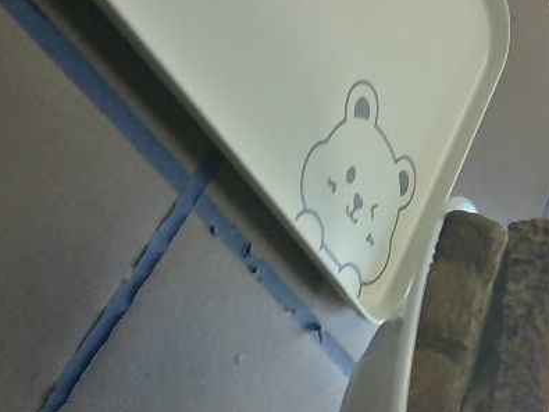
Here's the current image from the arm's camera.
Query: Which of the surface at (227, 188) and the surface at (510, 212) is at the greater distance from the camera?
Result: the surface at (510, 212)
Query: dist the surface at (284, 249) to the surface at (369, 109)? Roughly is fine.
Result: 4 in
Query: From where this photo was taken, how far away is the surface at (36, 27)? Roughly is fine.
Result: 9 in
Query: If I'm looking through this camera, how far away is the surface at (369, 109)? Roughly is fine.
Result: 15 in
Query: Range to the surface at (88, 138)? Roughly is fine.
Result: 10 in
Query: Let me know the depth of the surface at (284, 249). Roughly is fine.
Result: 13 in
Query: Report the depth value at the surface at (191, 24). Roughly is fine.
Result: 11 in
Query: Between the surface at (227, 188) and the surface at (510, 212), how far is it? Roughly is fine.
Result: 14 in
